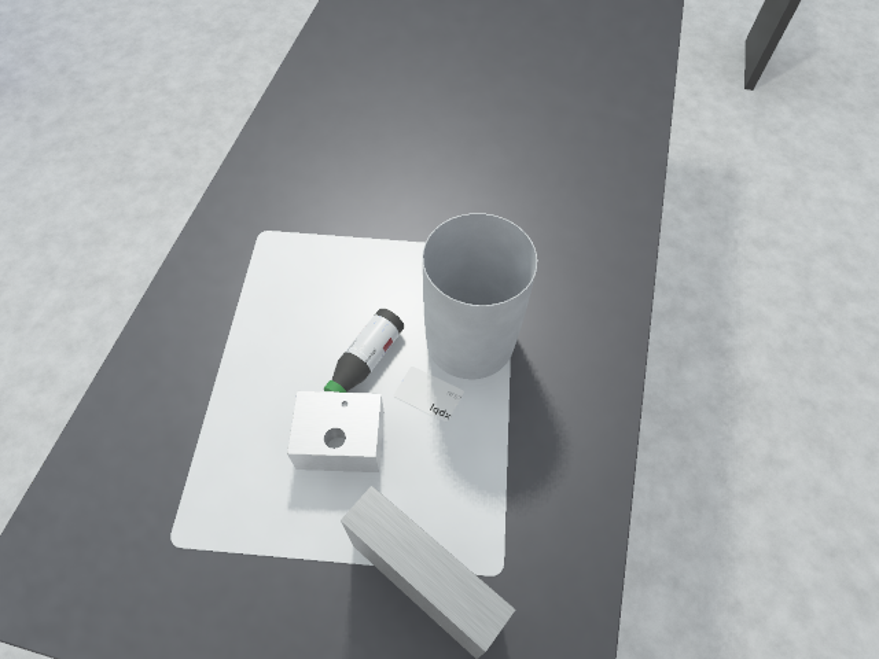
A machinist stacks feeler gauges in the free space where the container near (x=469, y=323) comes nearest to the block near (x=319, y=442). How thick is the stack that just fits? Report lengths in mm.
101 mm

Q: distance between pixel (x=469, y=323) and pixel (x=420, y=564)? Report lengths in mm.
279 mm

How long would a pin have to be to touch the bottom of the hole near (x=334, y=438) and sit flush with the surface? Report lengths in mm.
34 mm

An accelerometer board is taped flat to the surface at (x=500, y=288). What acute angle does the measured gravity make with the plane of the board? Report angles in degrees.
2 degrees

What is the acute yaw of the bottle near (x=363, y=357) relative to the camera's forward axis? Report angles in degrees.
31 degrees

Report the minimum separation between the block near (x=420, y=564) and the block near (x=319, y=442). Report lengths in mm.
56 mm

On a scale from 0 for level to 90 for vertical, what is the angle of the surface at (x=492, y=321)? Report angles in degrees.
90 degrees

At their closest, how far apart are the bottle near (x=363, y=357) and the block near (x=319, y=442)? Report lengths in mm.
6 mm

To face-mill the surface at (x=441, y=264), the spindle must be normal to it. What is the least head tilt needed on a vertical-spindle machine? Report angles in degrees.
89 degrees

